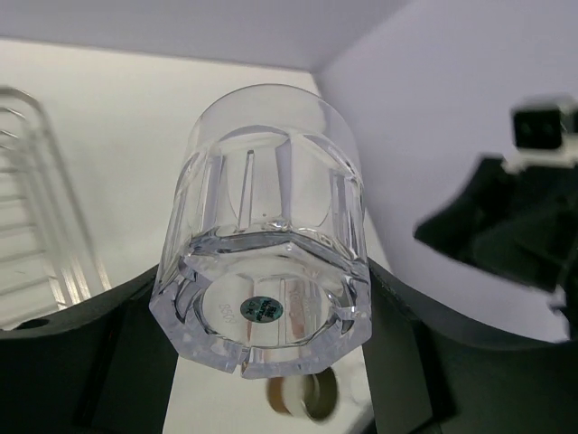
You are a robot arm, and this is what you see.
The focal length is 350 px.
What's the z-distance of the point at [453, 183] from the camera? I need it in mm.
756mm
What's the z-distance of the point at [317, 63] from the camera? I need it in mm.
841mm
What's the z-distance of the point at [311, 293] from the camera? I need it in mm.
104mm
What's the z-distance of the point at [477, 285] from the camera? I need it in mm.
772mm
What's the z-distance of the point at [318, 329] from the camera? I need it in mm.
110mm
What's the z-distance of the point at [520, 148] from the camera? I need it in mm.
318mm
